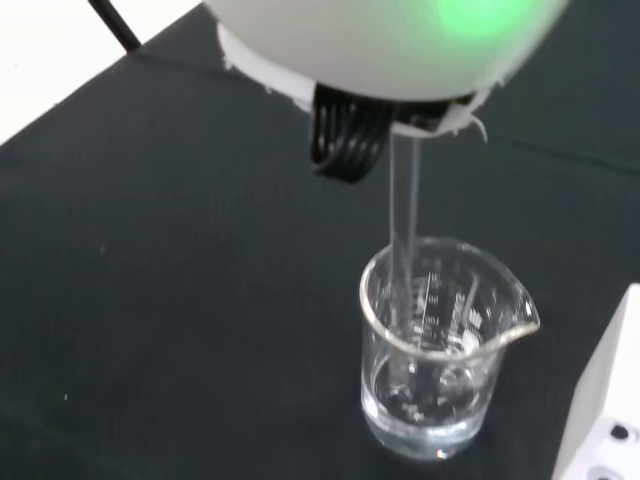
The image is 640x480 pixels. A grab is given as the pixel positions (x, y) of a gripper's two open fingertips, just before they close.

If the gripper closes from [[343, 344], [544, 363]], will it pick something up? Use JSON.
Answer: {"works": true}

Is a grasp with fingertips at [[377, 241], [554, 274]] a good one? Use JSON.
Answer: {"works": false, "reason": "slips"}

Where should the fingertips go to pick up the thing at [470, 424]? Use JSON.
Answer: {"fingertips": [[348, 311], [544, 345]]}

